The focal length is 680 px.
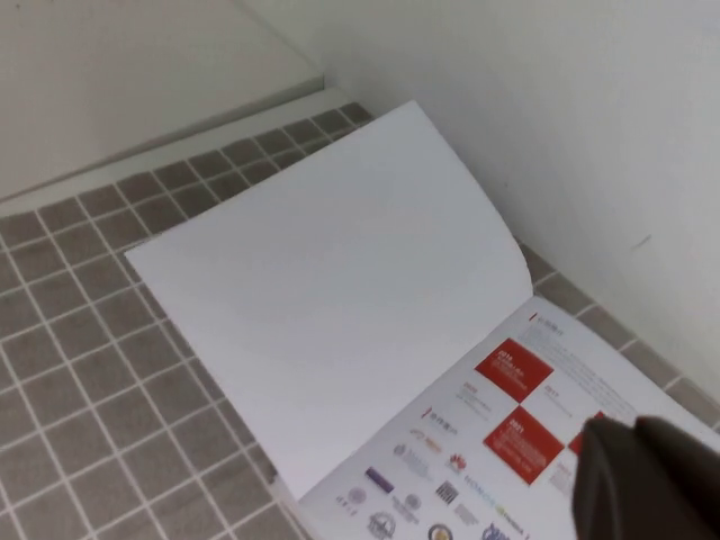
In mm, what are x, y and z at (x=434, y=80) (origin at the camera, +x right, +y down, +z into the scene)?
(73, -194, 649)

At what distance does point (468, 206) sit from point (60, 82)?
0.551 m

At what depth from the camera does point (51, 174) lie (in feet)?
2.373

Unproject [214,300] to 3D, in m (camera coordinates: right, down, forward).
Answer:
(-0.095, 0.010, 0.451)

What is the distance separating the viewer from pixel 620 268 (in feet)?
1.827

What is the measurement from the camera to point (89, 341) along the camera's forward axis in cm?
57.5

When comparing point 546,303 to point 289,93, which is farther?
point 289,93

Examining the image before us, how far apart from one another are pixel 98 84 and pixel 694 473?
0.863 m

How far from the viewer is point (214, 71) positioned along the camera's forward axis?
34.12 inches

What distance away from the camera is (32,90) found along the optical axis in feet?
2.678

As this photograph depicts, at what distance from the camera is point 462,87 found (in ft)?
2.027

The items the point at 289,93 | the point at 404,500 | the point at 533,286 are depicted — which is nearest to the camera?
the point at 404,500

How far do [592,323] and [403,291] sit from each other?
0.179 metres

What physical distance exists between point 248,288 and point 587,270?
11.93 inches

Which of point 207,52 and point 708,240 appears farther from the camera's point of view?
point 207,52

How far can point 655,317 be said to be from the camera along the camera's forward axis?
1.803 ft

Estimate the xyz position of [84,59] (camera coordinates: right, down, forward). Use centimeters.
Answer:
(-34.3, -28.5, 86.5)

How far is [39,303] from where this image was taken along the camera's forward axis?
0.599 meters

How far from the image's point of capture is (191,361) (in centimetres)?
56.4

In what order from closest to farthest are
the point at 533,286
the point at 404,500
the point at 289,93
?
1. the point at 404,500
2. the point at 533,286
3. the point at 289,93

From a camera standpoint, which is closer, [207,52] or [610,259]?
[610,259]

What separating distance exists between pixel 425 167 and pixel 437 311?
0.394 ft

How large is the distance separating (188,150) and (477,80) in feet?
1.078
